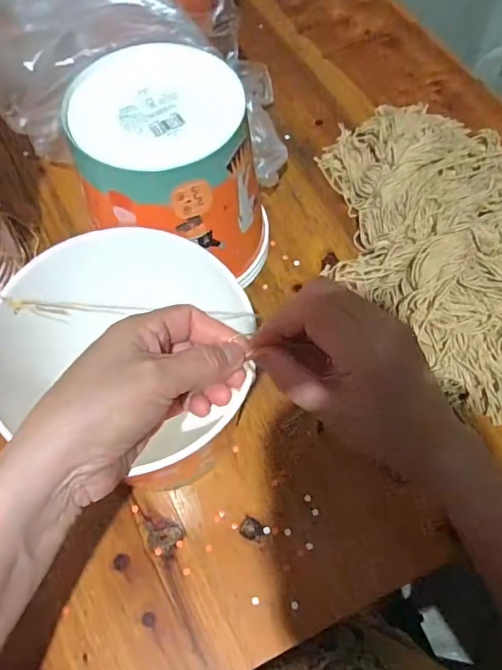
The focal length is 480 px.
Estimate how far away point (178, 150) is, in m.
0.348
